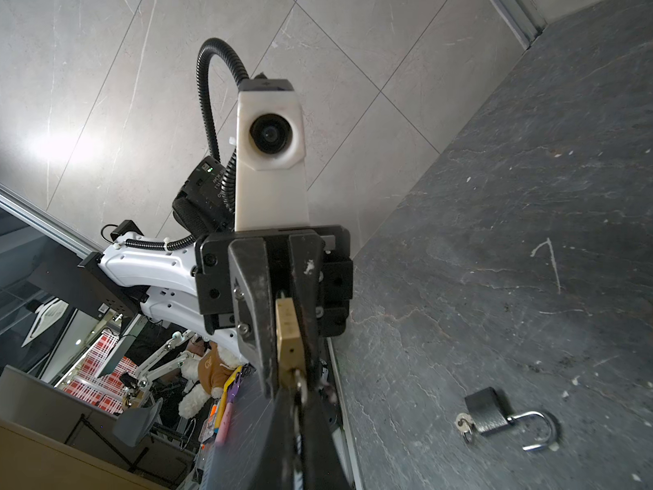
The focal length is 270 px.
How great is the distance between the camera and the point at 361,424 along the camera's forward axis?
1.258ft

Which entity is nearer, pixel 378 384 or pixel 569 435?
pixel 569 435

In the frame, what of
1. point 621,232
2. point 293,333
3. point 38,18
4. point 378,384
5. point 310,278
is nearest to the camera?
point 293,333

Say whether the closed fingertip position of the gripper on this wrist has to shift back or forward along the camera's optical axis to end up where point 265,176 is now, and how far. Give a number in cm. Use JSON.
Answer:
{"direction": "forward", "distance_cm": 5.6}

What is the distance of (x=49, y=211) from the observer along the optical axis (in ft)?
2.042

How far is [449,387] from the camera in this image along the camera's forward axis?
0.323 meters

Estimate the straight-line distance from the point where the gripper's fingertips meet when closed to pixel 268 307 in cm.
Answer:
3.8

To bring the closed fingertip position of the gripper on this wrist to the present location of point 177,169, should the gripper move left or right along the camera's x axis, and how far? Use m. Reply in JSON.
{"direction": "left", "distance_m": 0.358}

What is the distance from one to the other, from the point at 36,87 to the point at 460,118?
38.49 inches

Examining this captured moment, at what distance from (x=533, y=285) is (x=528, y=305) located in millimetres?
22

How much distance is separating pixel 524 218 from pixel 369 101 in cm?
43.1

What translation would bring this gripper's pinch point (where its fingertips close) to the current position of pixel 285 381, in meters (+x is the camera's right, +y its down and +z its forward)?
(-0.003, -0.007, -0.001)

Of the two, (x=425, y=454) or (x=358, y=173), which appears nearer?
(x=425, y=454)

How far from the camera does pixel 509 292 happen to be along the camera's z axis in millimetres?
333

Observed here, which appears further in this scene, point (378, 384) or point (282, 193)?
point (378, 384)

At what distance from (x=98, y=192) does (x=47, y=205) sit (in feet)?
0.444

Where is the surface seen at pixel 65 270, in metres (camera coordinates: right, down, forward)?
(-0.735, 0.065, 0.695)

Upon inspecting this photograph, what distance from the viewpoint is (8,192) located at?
589 mm

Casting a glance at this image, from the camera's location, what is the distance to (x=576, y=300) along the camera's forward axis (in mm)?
279

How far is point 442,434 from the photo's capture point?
0.300 metres

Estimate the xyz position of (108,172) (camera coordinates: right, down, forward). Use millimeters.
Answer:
(-535, -168, 617)

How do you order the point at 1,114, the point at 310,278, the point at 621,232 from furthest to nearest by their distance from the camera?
1. the point at 1,114
2. the point at 621,232
3. the point at 310,278

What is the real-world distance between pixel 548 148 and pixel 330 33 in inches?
18.48

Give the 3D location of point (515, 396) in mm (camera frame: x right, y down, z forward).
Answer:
(171, 130, 271)

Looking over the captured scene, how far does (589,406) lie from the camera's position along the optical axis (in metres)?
0.233

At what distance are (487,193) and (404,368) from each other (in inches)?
11.00

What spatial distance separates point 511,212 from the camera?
39.5cm
